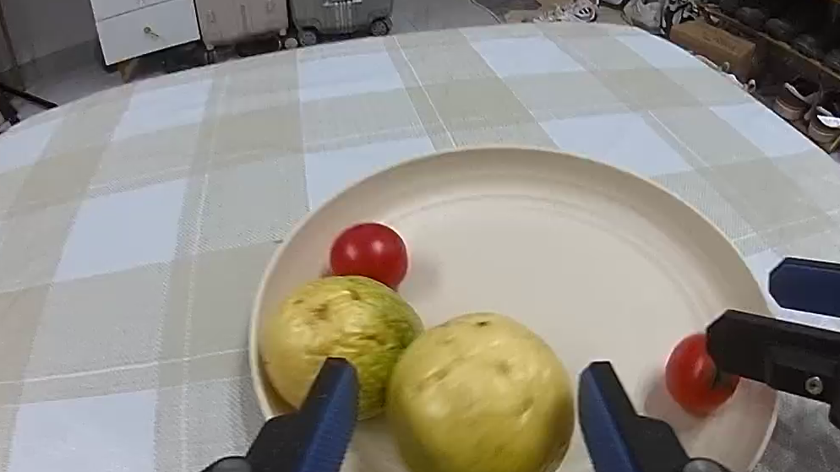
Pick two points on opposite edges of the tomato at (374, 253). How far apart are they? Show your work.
True size ~ 3.5 cm
Edge pixels: (332, 243), (409, 262)
Size in pixels = sqrt((409 - 332)**2 + (262 - 243)**2) = 79 px
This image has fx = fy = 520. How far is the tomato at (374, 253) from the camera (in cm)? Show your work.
Depth = focal length * true size / size in pixels = 520 * 3.5 / 79 = 23.0 cm
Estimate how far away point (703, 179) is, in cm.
33.4
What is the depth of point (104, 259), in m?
0.259
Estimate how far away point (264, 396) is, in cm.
16.9
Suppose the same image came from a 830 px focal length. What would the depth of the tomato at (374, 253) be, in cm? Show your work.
Depth = focal length * true size / size in pixels = 830 * 3.5 / 79 = 36.8 cm
